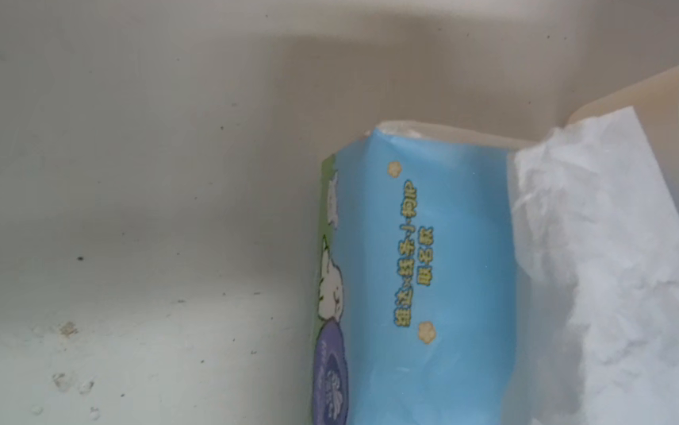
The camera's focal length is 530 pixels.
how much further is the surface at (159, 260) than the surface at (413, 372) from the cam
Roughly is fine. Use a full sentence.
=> With the surface at (413, 372) set to zero depth, the surface at (159, 260) sits at 4 centimetres.
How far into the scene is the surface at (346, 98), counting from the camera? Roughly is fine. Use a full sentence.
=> The surface at (346, 98) has a depth from the camera of 20 centimetres.
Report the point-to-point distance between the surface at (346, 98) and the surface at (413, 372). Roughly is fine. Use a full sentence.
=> Between the surface at (346, 98) and the surface at (413, 372), the distance is 10 centimetres.
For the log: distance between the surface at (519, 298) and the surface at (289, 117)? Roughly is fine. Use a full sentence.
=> distance from the surface at (519, 298) to the surface at (289, 117) is roughly 10 centimetres
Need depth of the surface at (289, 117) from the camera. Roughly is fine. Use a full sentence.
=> The surface at (289, 117) lies at roughly 19 centimetres from the camera.
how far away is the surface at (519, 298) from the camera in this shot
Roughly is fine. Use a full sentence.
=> The estimated depth of the surface at (519, 298) from the camera is 14 centimetres.
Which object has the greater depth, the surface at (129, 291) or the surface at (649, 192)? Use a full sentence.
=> Of the surface at (129, 291) and the surface at (649, 192), the one sitting further away is the surface at (129, 291).
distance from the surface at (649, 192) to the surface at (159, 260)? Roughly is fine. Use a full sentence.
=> The actual distance between the surface at (649, 192) and the surface at (159, 260) is close to 15 centimetres.
